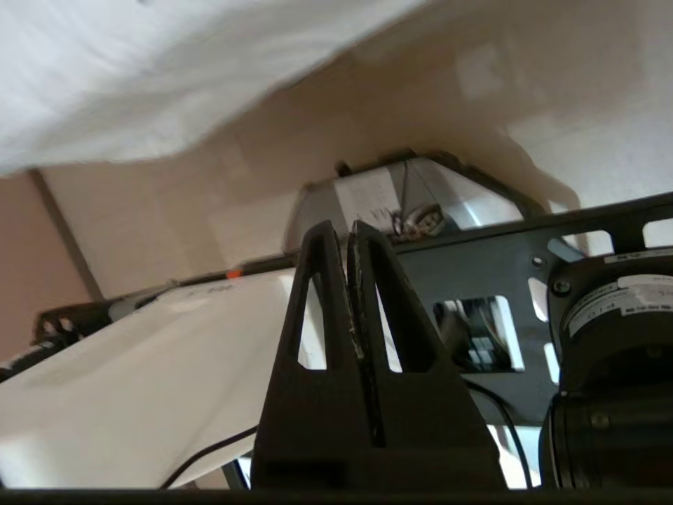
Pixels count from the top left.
The spot at <272, 106> sits 1086 millimeters from the camera.
The image puts the spot at <345, 71> at a depth of 983 millimeters.
The spot at <554, 55> lies at roughly 805 millimeters from the camera.
